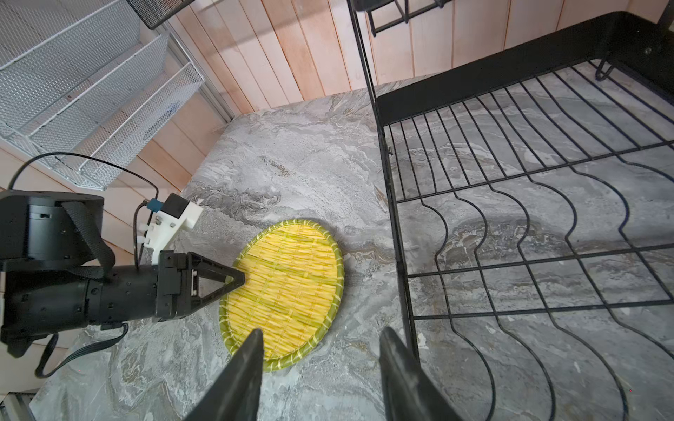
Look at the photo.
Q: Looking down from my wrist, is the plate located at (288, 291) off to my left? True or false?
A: true
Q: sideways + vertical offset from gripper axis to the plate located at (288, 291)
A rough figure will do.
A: left 0.04 m, down 0.14 m
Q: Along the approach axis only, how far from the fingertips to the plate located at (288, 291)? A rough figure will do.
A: 0.17 m
